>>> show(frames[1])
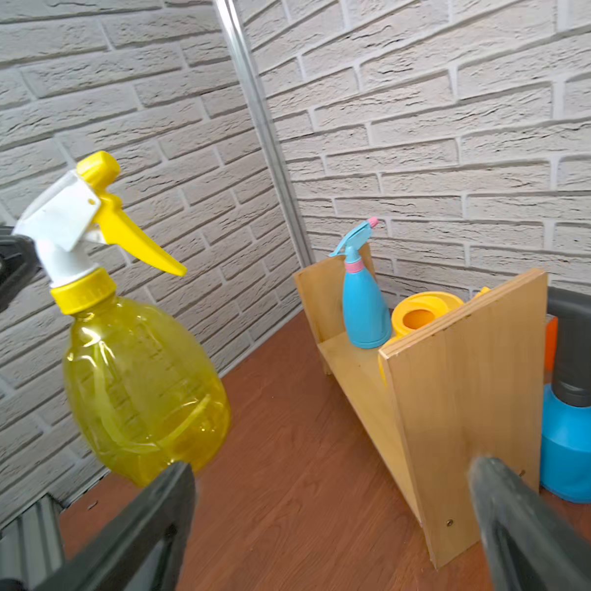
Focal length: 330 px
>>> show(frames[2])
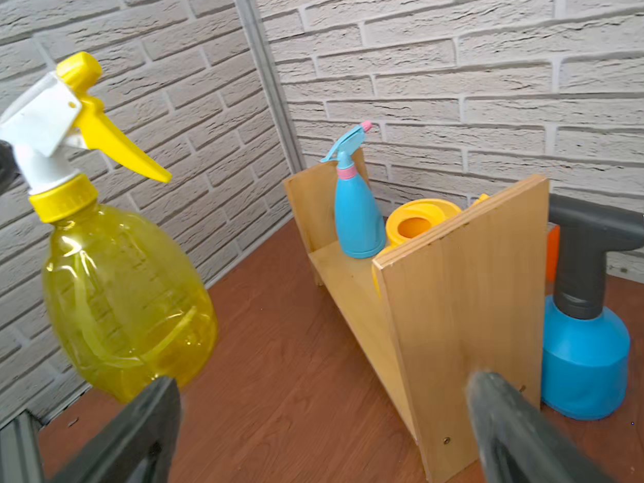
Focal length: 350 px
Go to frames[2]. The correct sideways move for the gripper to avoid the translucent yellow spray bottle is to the right.
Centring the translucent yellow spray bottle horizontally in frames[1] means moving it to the right.
